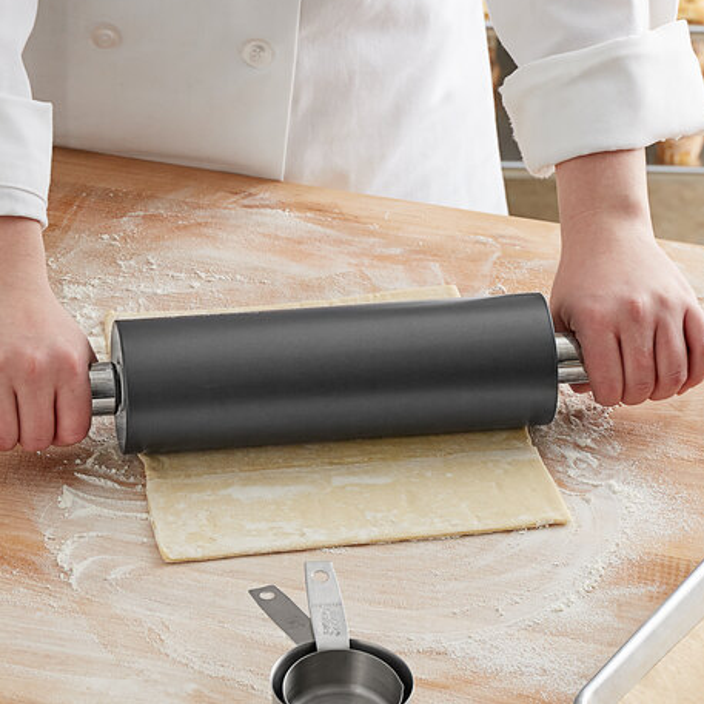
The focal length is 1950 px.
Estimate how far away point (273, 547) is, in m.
1.06
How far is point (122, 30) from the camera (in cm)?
136.2
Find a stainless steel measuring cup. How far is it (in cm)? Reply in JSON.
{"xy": [333, 677], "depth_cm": 95.4}
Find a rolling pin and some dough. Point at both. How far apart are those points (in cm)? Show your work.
Rolling pin: pixel (330, 375), depth ≈ 111.3 cm
Dough: pixel (347, 484), depth ≈ 111.2 cm
Difference across the image ≈ 6.3 cm
Depth difference = 111.3 - 111.2 = 0.1 cm
Distance = sqrt(difference across the image^2 + depth difference^2) = sqrt(6.3^2 + 0.1^2) = 6.3 cm
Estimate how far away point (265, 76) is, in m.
1.37
